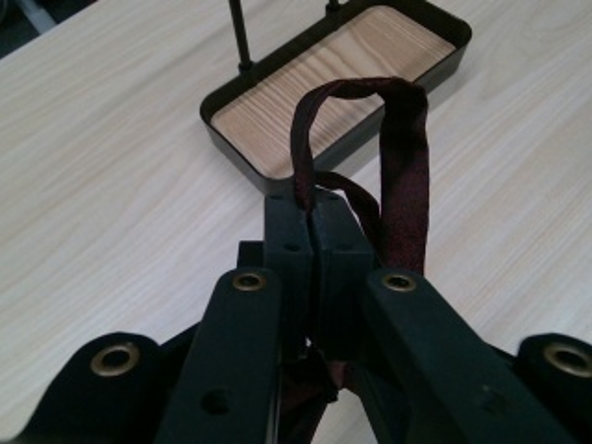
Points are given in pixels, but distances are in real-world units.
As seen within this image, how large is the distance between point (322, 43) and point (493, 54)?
0.137 meters

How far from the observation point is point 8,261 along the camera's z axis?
0.278 m

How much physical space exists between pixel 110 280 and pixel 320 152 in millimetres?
167

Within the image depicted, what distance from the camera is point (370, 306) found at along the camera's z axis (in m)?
0.075

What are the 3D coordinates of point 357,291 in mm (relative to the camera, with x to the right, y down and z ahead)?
(13, 14, 84)

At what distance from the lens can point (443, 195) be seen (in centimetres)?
27.8

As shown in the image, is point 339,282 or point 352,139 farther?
point 352,139

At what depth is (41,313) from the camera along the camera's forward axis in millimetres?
259

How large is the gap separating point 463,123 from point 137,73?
0.276 m

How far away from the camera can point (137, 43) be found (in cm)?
36.8

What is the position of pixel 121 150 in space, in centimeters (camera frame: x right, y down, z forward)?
(-14.0, -5.7, 31.4)

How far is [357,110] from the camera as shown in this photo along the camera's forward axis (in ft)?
0.992

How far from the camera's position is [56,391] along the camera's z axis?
0.053 m

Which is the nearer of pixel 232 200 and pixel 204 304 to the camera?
pixel 204 304

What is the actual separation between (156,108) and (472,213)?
25.8 centimetres

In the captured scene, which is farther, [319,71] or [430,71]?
[319,71]

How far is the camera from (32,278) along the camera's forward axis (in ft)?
0.889

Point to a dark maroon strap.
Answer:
(404, 158)
